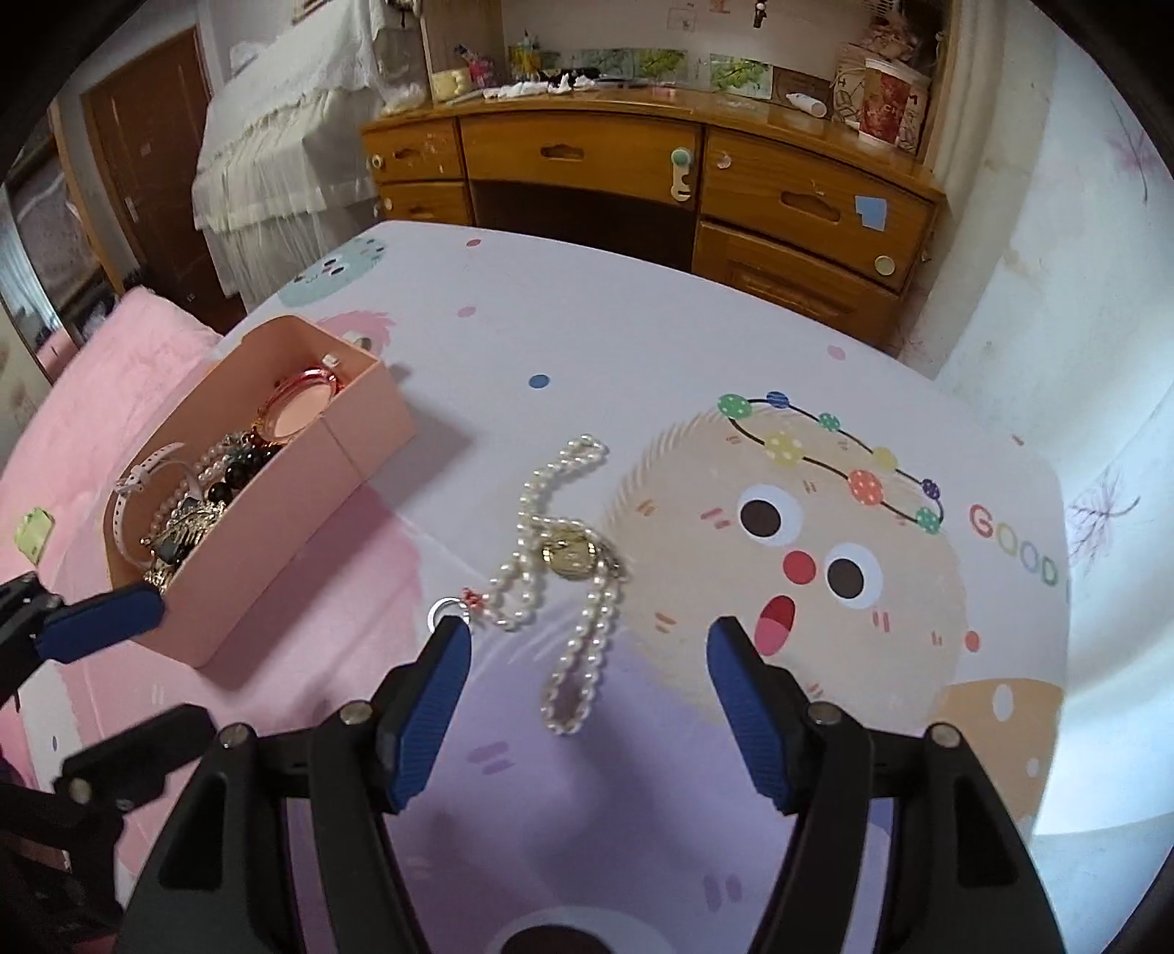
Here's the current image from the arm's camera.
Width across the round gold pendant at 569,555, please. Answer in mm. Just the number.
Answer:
21
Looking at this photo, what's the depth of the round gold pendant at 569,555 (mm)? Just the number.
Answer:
173
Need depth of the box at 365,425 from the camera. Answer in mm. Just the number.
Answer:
179
